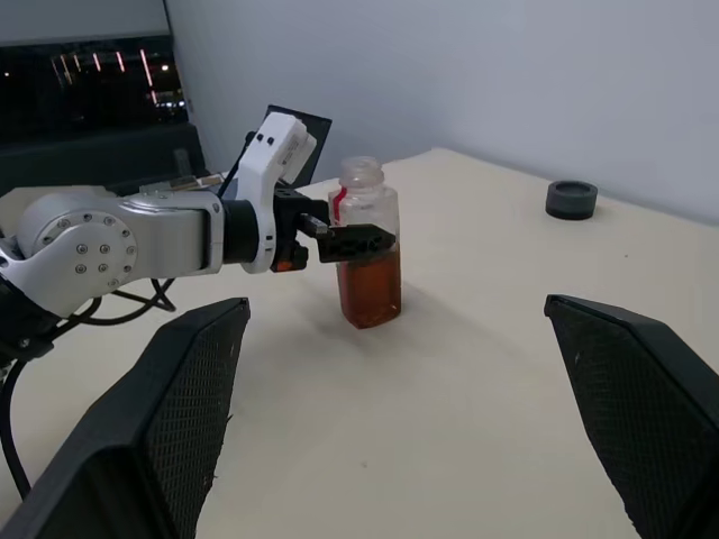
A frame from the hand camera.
Q: ok so the surface at column 322, row 250 and the surface at column 80, row 277, which one is further away from the camera in this shot
A: The surface at column 322, row 250
Q: Is the distance from the camera to the bottle located at column 371, row 292 smaller than the distance from the camera to the surface at column 206, row 373?
A: No
Q: The surface at column 352, row 298 — depth (cm)?
A: 40.1 centimetres
Q: From this vantage point, how far off is the surface at column 292, row 352 (cm)?
A: 39.3 centimetres
Q: What's the depth to the surface at column 375, row 341 (cm)?
A: 39.8 centimetres
Q: More than 10 centimetres between the camera and the surface at column 661, row 326?
A: No
Q: Give me the direct distance from the surface at column 375, row 341 to the bottle located at column 371, row 292. [cm]
A: 4.5 centimetres
